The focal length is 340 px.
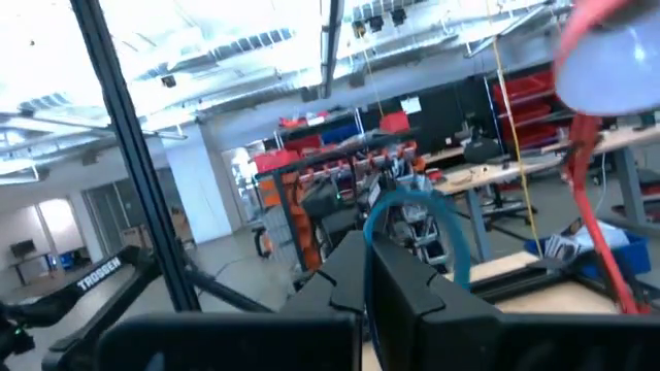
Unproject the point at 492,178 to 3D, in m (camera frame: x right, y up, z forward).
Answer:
(1.071, 0.055, 2.211)

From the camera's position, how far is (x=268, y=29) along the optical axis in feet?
12.820

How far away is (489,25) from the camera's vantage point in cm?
477.9

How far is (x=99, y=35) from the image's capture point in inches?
22.55

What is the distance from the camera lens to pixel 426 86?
484.0cm

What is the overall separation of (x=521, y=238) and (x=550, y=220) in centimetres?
39.4

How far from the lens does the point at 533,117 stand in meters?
4.427

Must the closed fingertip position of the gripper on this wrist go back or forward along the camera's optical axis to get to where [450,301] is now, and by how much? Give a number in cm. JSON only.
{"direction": "back", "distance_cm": 4.8}

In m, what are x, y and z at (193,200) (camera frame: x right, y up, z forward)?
(-2.097, -0.204, 5.035)

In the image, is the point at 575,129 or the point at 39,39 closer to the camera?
the point at 575,129

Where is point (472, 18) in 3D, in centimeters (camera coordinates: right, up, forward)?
(202.7, 242.9, 474.4)

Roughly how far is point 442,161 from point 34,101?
4.934 metres

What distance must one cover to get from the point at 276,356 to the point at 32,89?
5165 millimetres

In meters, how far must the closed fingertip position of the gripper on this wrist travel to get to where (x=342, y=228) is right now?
0.377

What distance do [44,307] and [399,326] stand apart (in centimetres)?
75.1

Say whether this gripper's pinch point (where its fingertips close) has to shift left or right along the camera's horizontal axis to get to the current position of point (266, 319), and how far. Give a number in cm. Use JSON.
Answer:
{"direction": "left", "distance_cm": 1.7}

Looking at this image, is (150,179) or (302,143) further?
(302,143)

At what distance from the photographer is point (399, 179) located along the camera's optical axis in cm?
224.4

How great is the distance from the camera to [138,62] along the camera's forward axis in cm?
392.6

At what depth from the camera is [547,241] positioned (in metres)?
2.329

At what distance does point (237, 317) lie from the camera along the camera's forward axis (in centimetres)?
3.5

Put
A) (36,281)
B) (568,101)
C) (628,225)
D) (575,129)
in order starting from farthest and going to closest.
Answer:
(36,281) > (628,225) > (575,129) > (568,101)

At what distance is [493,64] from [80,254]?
6450 mm

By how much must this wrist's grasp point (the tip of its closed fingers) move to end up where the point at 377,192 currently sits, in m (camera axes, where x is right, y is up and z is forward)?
(0.095, 0.007, 0.655)

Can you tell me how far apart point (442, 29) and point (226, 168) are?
3.744 meters

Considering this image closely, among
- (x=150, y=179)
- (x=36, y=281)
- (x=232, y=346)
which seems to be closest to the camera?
(x=232, y=346)

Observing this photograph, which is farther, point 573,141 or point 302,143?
point 302,143
